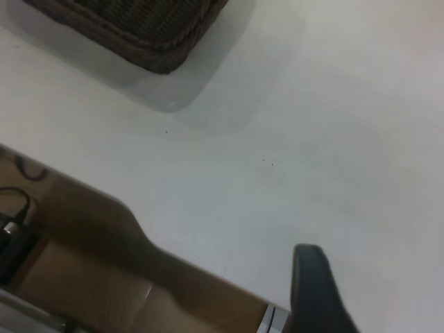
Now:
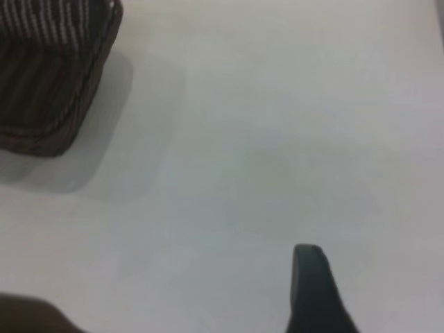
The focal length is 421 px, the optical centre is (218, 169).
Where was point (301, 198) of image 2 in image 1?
[392, 182]
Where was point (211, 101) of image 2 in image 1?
[327, 57]
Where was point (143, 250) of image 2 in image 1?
[220, 186]
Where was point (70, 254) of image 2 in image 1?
[154, 170]
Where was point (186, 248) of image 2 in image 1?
[261, 196]
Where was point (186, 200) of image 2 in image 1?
[274, 151]
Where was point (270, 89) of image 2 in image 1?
[394, 59]
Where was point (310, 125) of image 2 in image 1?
[426, 108]
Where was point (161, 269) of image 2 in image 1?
[233, 209]
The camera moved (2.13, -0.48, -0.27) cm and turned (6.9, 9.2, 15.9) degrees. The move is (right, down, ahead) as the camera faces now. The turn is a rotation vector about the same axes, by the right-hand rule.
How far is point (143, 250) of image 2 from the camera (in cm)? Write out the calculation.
In image 1: (220, 186)
Lens distortion: small
Corrected for the turn = (220, 186) rotated by (-6.9, -9.2, -15.9) degrees = (164, 245)
Disparity in x = 164 - 143 = 21 px
Pixels from centre = 164 - 218 = -54 px
Depth = (focal length * move right - pixels from centre * move ahead) / disparity = (421 * 2.13 - (-54) * (-0.27)) / 21 = (896.73 - 14.58) / 21 = 882.15 / 21 = 42.0 cm
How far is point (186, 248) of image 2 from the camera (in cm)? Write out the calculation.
In image 1: (261, 196)
Lens distortion: small
Corrected for the turn = (261, 196) rotated by (-6.9, -9.2, -15.9) degrees = (207, 243)
Disparity in x = 207 - 186 = 21 px
Pixels from centre = 207 - 218 = -11 px
Depth = (focal length * move right - pixels from centre * move ahead) / disparity = (421 * 2.13 - (-11) * (-0.27)) / 21 = (896.73 - 2.97) / 21 = 893.76 / 21 = 42.6 cm
